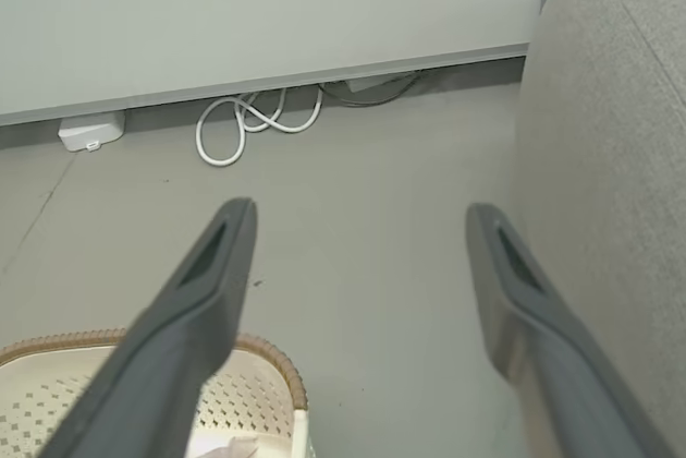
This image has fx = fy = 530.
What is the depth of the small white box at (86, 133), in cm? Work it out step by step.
True size ≈ 9.9 cm
Edge pixels: (59, 137), (123, 128)
Size in the image = √((123 − 59)² + (137 − 128)²) = 65 px
Depth = focal length × true size ÷ size in the image = 530 × 9.9 ÷ 65 = 80.7 cm
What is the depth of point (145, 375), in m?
0.070
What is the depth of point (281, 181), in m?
0.729
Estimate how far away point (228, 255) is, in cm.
9.0
